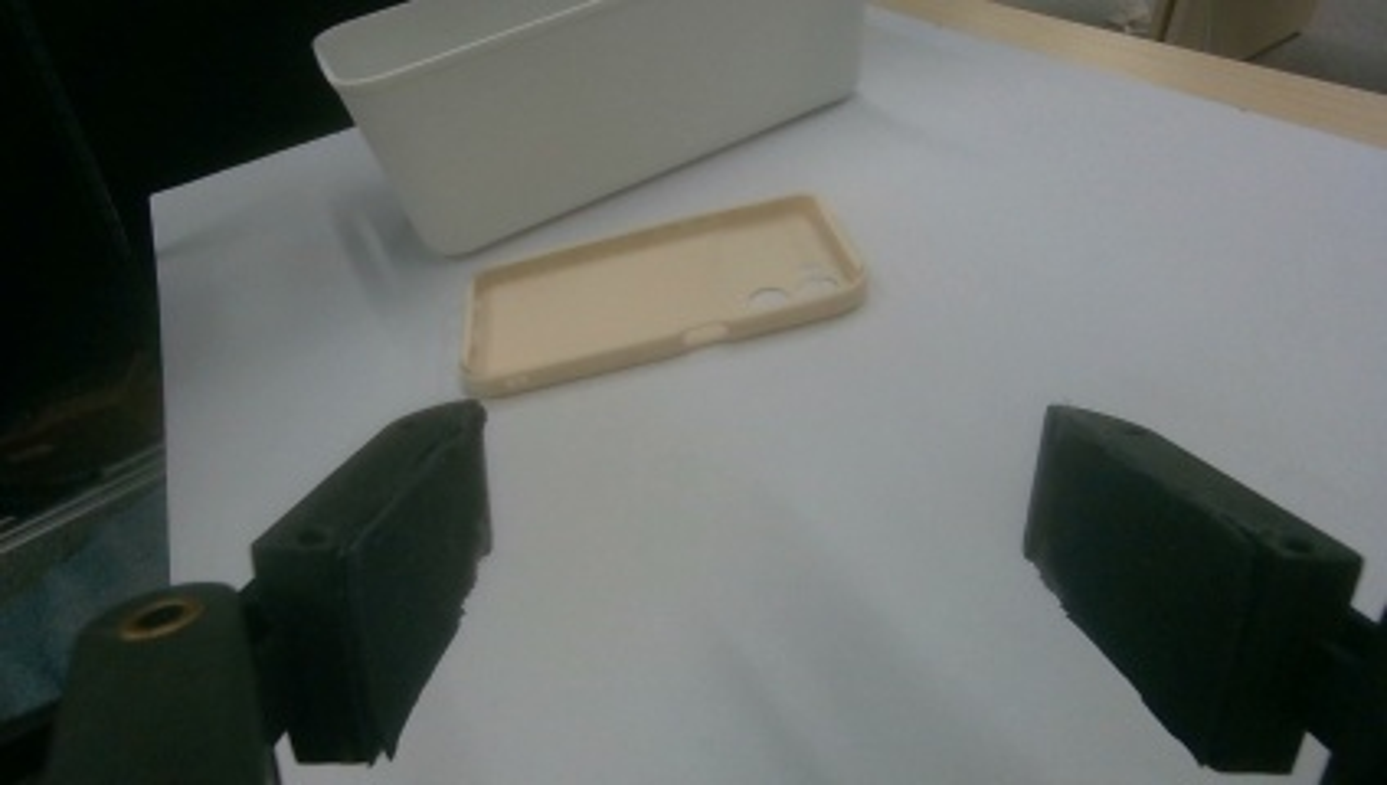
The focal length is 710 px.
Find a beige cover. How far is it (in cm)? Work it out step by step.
Position in the image: (724, 276)
Edges: (466, 340), (847, 245)
Span in pixels = √((847 - 466)² + (340 - 245)²) = 393 px
Real span ≈ 16.8 cm
Distance from the camera = focal length · real span / span in pixels = 710 · 16.8 / 393 = 30.4 cm
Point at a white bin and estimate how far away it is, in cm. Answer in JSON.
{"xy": [528, 103], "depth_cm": 31.9}
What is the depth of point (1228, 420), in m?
0.222
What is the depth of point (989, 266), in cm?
29.1
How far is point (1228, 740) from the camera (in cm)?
6.7
